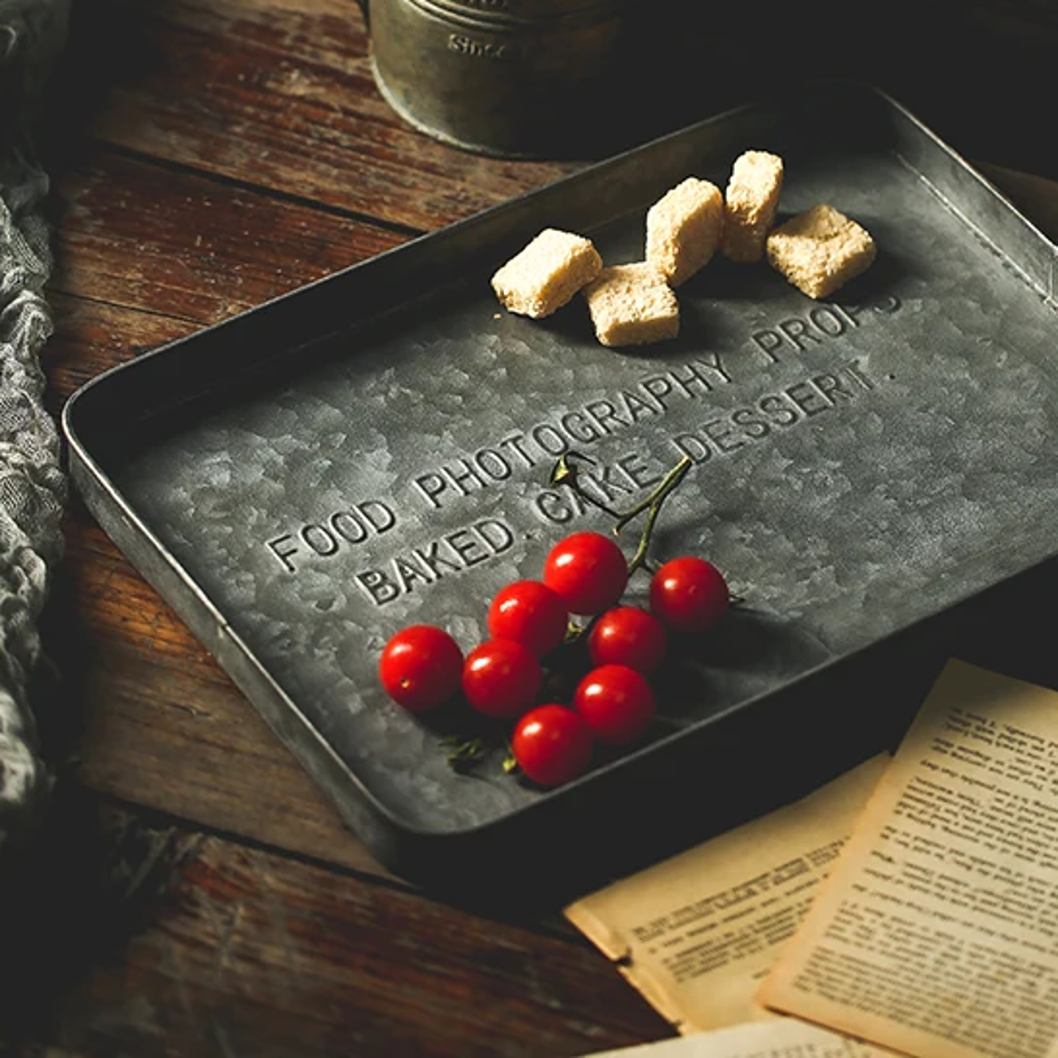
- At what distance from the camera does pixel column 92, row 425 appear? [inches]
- 39.8 in
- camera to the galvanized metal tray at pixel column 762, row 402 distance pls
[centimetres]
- 105.0 cm
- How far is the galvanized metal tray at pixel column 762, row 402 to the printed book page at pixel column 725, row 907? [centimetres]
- 19.3 cm
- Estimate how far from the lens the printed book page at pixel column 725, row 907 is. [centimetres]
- 92.3 cm
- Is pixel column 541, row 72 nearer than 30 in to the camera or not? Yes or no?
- no
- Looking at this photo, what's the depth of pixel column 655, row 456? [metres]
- 1.030 m
